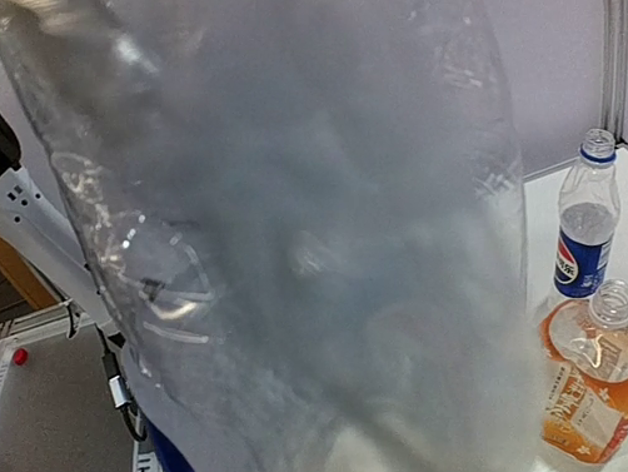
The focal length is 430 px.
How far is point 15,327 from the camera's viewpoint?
0.741 meters

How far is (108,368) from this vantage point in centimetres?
38.8

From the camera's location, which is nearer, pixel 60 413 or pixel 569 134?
pixel 60 413

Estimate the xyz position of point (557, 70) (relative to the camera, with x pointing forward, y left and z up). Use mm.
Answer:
(601, -405, 272)

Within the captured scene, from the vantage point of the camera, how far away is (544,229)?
20.50 inches

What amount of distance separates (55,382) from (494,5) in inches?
35.18

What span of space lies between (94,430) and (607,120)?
974 millimetres

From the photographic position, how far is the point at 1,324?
0.765 m

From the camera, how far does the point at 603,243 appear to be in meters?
0.329

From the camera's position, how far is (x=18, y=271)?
4.758ft

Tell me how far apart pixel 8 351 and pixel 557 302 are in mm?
933

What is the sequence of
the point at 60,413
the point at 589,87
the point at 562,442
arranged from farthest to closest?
the point at 589,87 > the point at 60,413 > the point at 562,442

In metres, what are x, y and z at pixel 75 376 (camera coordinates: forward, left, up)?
(0.589, 0.377, -0.225)

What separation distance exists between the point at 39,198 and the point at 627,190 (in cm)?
73.4

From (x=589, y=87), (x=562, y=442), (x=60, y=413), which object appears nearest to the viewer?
(x=562, y=442)

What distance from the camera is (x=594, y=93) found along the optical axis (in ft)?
2.073

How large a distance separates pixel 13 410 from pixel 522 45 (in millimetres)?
1022

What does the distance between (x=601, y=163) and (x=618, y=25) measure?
17.05 inches

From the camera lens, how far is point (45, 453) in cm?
48.7

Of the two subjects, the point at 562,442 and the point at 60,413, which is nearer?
the point at 562,442

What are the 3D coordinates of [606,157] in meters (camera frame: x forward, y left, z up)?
(0.291, -0.238, 0.062)

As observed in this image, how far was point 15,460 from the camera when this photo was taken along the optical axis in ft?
1.603
